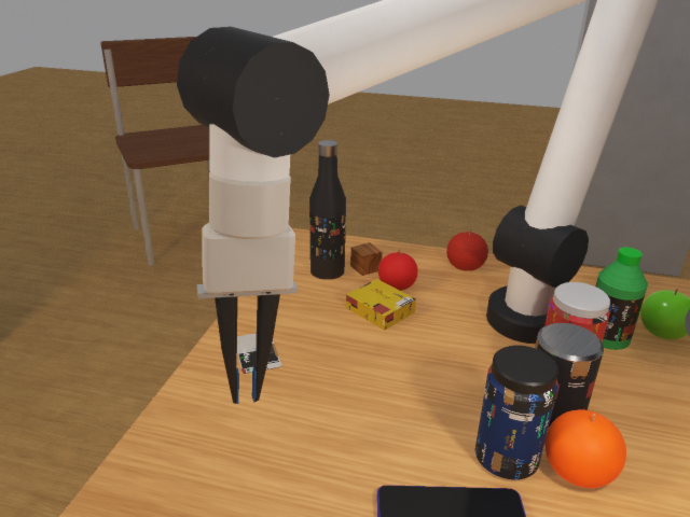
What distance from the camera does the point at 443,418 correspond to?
2.426ft

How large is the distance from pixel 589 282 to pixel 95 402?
146.7 cm

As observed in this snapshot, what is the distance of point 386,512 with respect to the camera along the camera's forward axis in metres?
0.609

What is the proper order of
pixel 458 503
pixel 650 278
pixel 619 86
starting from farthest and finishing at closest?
pixel 650 278 > pixel 619 86 > pixel 458 503

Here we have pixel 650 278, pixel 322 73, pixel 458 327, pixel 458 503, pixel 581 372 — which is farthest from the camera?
pixel 650 278

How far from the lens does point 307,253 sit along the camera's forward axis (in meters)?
1.109

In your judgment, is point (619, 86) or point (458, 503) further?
point (619, 86)

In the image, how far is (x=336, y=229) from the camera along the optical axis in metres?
0.987

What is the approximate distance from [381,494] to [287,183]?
0.340 m

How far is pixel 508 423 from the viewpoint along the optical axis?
2.027 feet

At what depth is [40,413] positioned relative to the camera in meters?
1.777

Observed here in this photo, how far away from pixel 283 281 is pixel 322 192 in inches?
16.73

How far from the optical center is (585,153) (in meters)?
0.786

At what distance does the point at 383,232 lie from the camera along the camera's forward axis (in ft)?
9.472

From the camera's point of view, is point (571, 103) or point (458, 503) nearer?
point (458, 503)

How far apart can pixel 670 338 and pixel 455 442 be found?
0.395 meters

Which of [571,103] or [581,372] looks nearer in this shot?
[581,372]

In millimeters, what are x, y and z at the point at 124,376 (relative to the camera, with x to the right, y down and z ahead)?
(-706, 378, 1929)

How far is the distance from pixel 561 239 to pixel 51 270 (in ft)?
7.488

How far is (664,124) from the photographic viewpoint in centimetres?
229.5

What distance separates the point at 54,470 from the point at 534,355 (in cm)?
143.8

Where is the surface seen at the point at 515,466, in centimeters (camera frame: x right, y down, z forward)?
(18.2, 22.2, 64.1)

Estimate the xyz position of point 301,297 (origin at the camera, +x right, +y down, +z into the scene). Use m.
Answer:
(-0.071, 0.064, 0.976)
